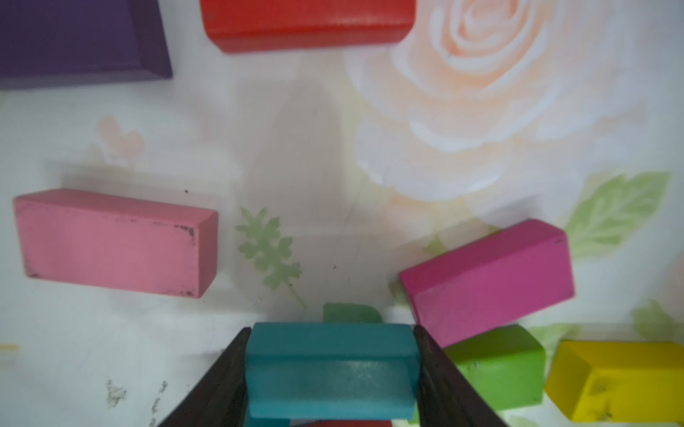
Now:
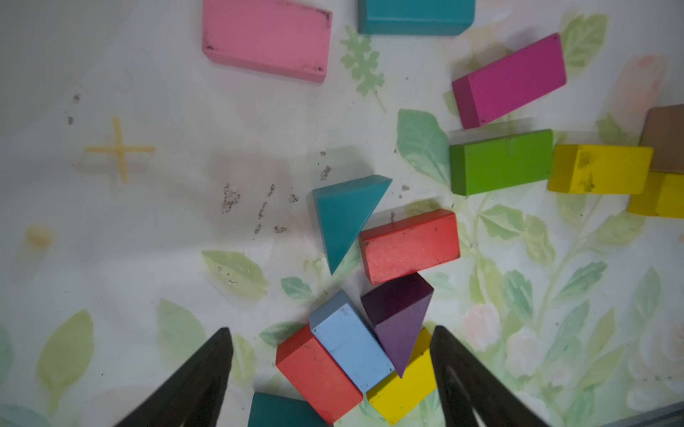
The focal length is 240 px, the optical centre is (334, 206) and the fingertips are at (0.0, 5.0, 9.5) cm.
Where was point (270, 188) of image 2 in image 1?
[162, 385]
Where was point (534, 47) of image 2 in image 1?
[523, 252]
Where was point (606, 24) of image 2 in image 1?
[664, 185]
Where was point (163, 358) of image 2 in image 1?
out of view
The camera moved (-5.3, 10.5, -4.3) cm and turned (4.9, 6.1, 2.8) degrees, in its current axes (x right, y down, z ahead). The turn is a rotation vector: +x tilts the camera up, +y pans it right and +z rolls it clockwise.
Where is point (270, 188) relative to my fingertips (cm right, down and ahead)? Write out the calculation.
Match in image 1: (162, 385)
Lens distortion: small
With the camera's turn undone = (162, 385) rotated by (-4.9, -6.1, -2.8) degrees = (115, 449)
Disparity in y = 449 - 188 = 261 px
Pixels from centre = 449 - 206 = 243 px
Depth = (focal length * move down - pixels from centre * move ahead) / disparity = (240 * 10.5 - 243 * (-4.3)) / 261 = (2520 - (-1044.9)) / 261 = 3564.9 / 261 = 13.7 cm
Right of the camera = (x - centre x) * depth / focal length = (270 - 334) * 13.7 / 240 = -3.7 cm
Down from the camera = (y - centre y) * depth / focal length = (188 - 206) * 13.7 / 240 = -1.0 cm
Offset = (right, down, depth) - fingertips = (-3.7, -1.0, 13.7) - (0.0, 5.0, 9.5) = (-3.7, -6.0, 4.2) cm
Would the fingertips close on that exact spot? no
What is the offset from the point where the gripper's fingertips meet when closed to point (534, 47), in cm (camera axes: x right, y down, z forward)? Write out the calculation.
Match in image 1: (523, 252)
Lens distortion: small
With the camera's turn undone = (523, 252) rotated by (-4.9, -6.1, -2.8) degrees = (490, 261)
Disparity in y = 261 - 47 = 214 px
Pixels from centre = 261 - 206 = 55 px
Depth = (focal length * move down - pixels from centre * move ahead) / disparity = (240 * 10.5 - 55 * (-4.3)) / 214 = (2520 - (-236.5)) / 214 = 2756.5 / 214 = 12.9 cm
Right of the camera: about 10.8 cm
Down from the camera: about -8.0 cm
Offset = (right, down, depth) - fingertips = (10.8, -8.0, 12.9) - (0.0, 5.0, 9.5) = (10.8, -13.0, 3.4) cm
Would the fingertips close on that exact spot? no
